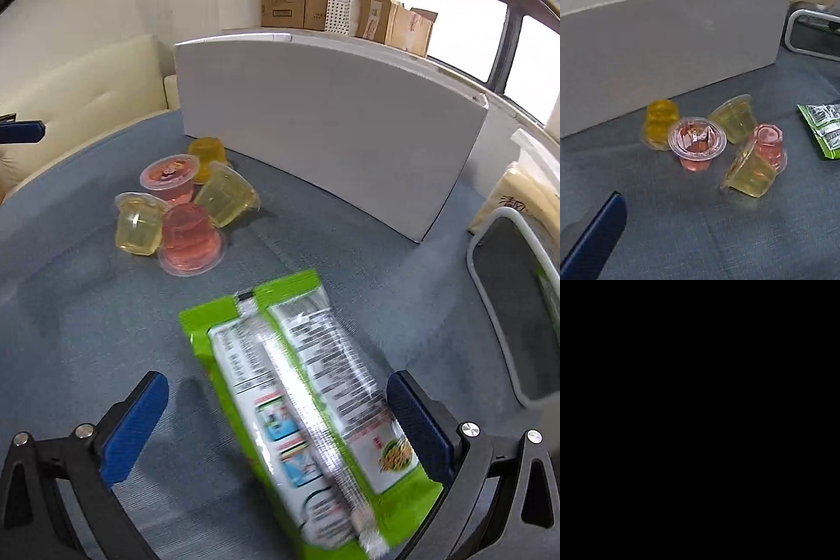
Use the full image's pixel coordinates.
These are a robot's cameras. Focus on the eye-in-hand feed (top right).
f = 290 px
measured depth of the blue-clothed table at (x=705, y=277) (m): 0.186
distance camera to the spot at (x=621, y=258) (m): 0.192
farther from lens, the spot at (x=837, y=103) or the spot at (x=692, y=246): spot at (x=837, y=103)
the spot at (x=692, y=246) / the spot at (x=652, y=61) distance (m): 0.169
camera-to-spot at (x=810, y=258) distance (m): 0.193
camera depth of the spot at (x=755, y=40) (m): 0.321
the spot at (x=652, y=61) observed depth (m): 0.265
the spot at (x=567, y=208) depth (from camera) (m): 0.215
